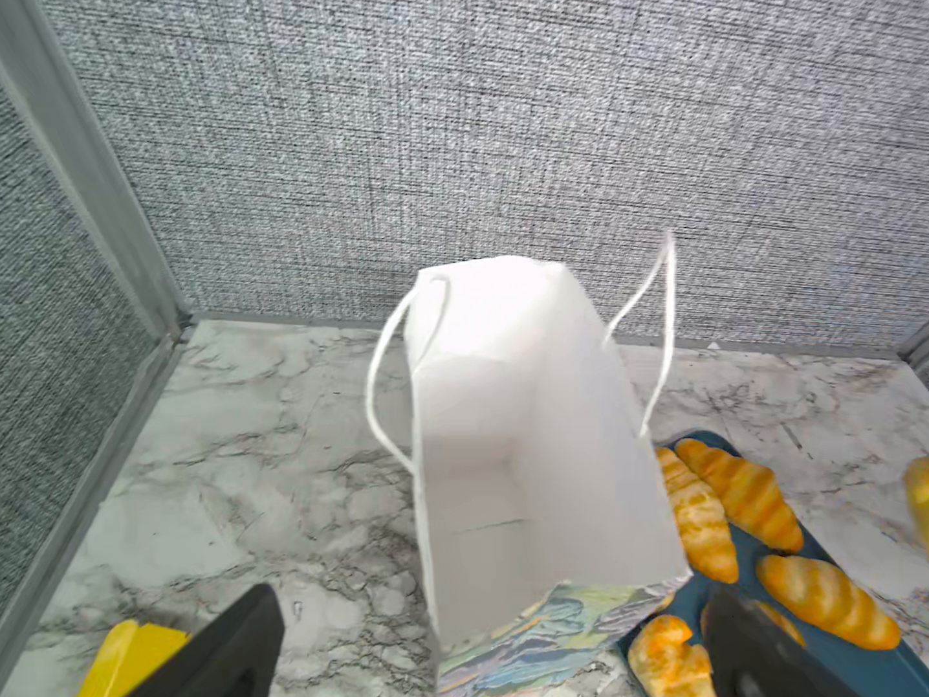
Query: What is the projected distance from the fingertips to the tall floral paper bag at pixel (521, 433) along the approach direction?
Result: 12.3 inches
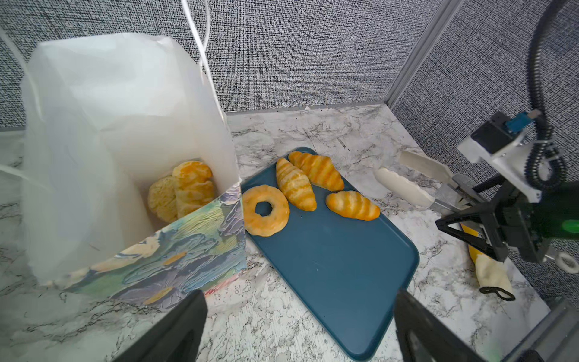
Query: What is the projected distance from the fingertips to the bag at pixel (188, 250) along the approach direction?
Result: 2.7 inches
